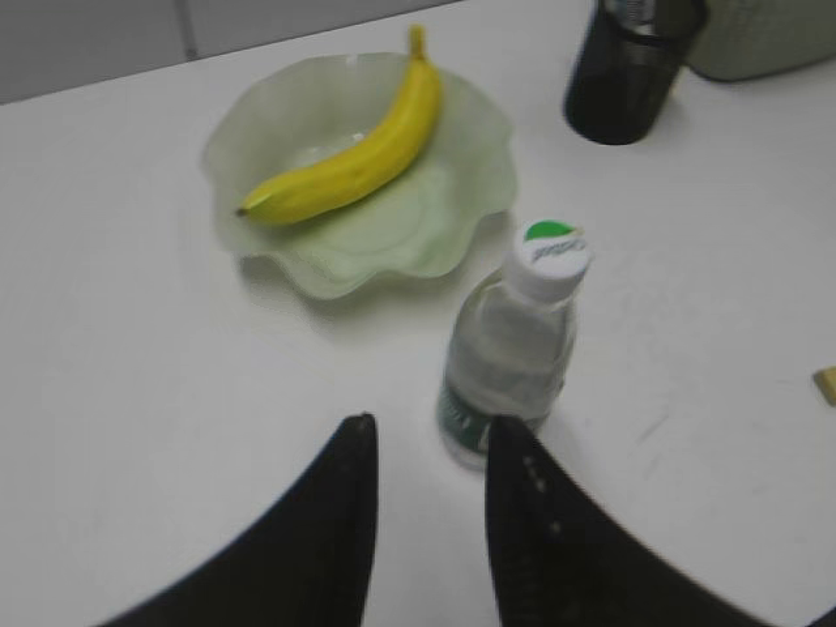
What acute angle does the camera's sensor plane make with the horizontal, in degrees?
33 deg.

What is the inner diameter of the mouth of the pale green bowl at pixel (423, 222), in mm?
194 mm.

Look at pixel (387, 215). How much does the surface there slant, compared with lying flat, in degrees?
3 deg.

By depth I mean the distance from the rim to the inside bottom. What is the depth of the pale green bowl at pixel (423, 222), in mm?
52 mm.

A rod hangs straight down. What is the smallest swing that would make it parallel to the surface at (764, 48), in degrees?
7 deg.

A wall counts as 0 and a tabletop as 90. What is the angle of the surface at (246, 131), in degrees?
39 deg.

